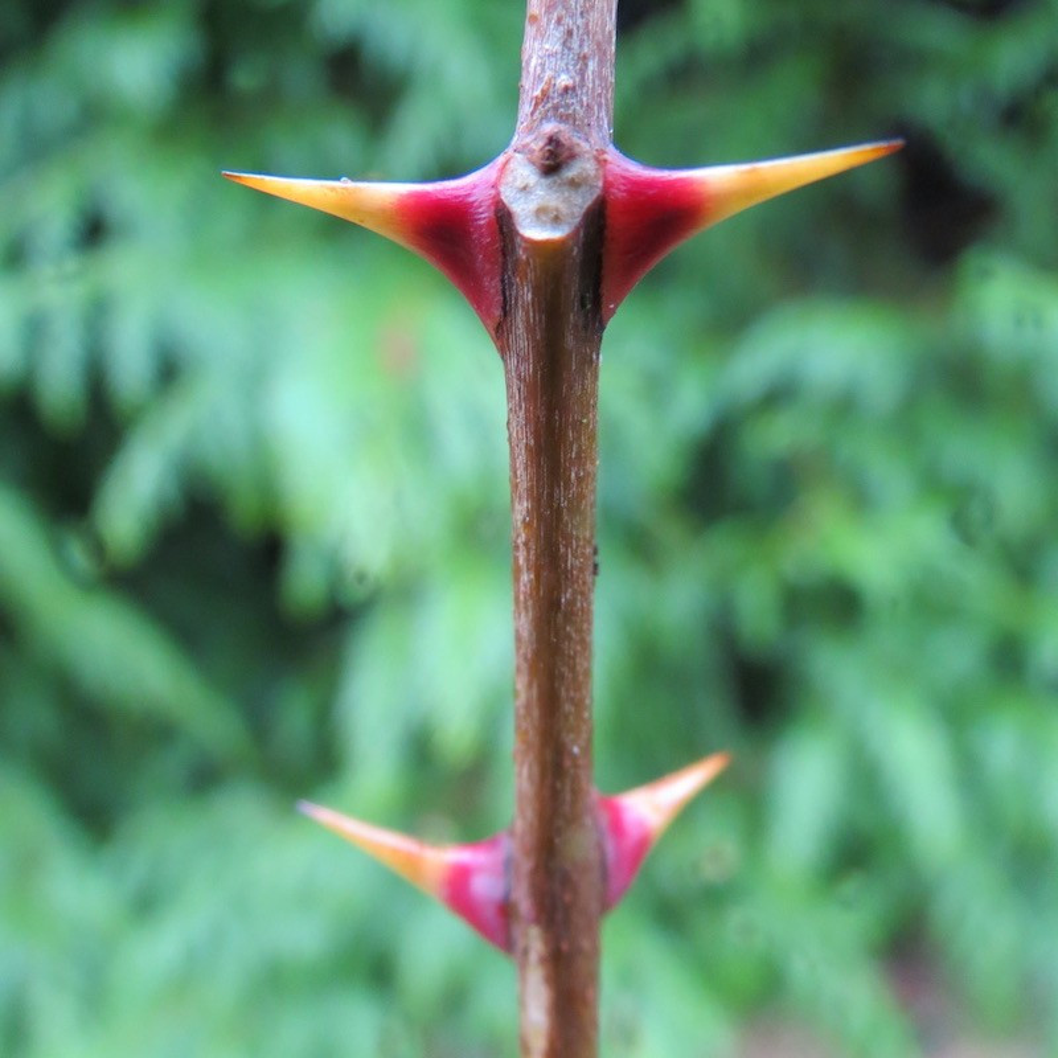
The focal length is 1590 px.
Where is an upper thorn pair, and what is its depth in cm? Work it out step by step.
Position in the image: (627, 214)
Edges: (230, 177), (897, 146)
Span in the image = √((897 - 230)² + (177 - 146)²) = 668 px
Real span ≈ 2.8 cm
Depth = focal length · real span / span in the image = 1590 · 2.8 / 668 = 6.7 cm
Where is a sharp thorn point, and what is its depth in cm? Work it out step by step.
Position in the image: (438, 870)
Edges: (298, 802), (507, 905)
Span in the image = √((507 - 298)² + (905 - 802)²) = 233 px
Real span ≈ 1.2 cm
Depth = focal length · real span / span in the image = 1590 · 1.2 / 233 = 8.2 cm
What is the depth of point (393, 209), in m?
0.067
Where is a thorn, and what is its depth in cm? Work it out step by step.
Position in the image: (697, 204)
Edges: (605, 244), (901, 140)
Span in the image = √((901 - 605)² + (244 - 140)²) = 314 px
Real span ≈ 1.3 cm
Depth = focal length · real span / span in the image = 1590 · 1.3 / 314 = 6.6 cm
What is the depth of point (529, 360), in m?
0.066
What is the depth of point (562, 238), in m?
0.063
